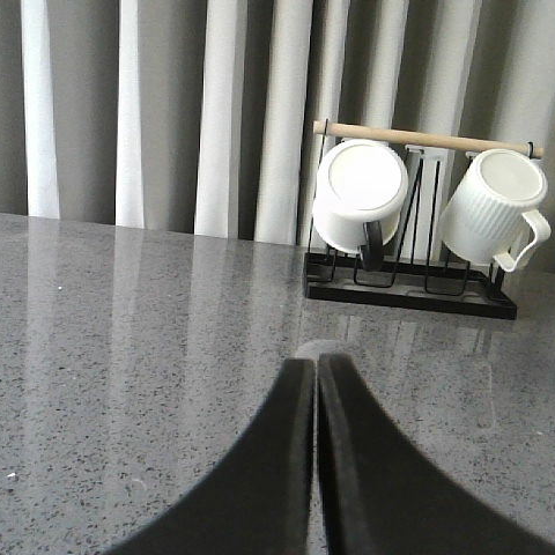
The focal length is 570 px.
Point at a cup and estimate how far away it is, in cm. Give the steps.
Pixel: (502, 190)
Endpoints: (473, 262), (532, 163)
Size in pixels = √((532 − 473)² + (262 − 163)²) = 115 px
Physical size ≈ 11.4 cm
Depth = focal length × physical size ÷ size in pixels = 570 × 11.4 ÷ 115 = 56.5 cm
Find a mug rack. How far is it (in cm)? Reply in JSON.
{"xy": [456, 288], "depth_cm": 66.6}
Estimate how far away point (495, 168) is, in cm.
55.3
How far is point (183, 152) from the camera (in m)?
0.775
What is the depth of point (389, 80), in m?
0.717
